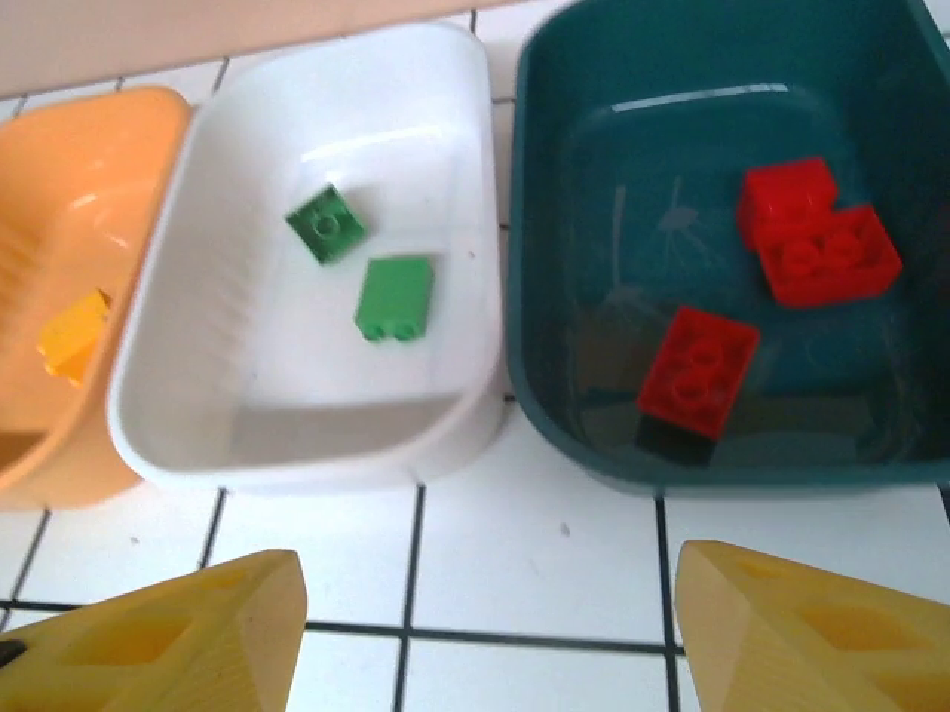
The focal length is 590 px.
Of the two objects the shallow white rounded plastic tub at <253, 386> and the orange tub at <86, 163>, which is at the smaller distance from the gripper's fingertips?
A. the orange tub
B. the shallow white rounded plastic tub
B

which direction should the gripper slide sideways so it gets farther from the teal tub at <650, 103>?
A. left
B. right
A

Should the gripper go down or up in the frame to narrow its gap to the teal tub at <650, 103>?
A. up
B. down
A

Does a forward translation of 61 centimeters carry the gripper's fingertips past the point level with the teal tub at <650, 103>?
A. No
B. Yes
B

